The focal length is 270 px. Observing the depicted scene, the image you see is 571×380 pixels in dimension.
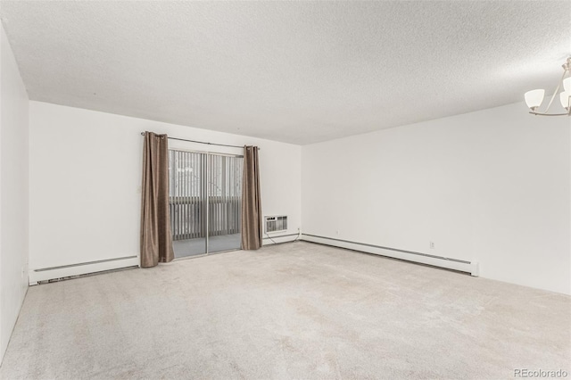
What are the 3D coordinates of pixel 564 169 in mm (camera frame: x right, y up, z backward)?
(3519, 253, -3408)

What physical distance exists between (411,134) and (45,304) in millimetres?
5801

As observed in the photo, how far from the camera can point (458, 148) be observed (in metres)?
4.34

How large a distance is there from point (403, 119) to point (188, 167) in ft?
13.3

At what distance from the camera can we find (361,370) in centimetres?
190

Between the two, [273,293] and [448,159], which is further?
[448,159]

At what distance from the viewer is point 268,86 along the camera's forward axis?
316cm

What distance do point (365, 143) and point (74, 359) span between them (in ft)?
17.7

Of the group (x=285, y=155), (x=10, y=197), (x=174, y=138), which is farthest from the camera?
(x=285, y=155)

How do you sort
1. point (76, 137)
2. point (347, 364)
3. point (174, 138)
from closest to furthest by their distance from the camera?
1. point (347, 364)
2. point (76, 137)
3. point (174, 138)

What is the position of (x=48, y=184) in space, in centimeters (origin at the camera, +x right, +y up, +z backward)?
(-335, 8, -382)

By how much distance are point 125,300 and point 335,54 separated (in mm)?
3449

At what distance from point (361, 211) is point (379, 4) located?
441cm

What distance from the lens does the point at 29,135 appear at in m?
3.69

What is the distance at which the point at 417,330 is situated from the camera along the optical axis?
2.45m

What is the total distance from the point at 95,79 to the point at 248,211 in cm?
359

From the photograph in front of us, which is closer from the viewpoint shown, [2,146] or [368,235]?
[2,146]

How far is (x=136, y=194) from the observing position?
458cm

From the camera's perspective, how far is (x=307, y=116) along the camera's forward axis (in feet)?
14.5

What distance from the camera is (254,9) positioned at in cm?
183

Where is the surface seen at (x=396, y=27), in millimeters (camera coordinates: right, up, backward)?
(836, 1226, -2033)

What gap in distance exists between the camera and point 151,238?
4.52 meters
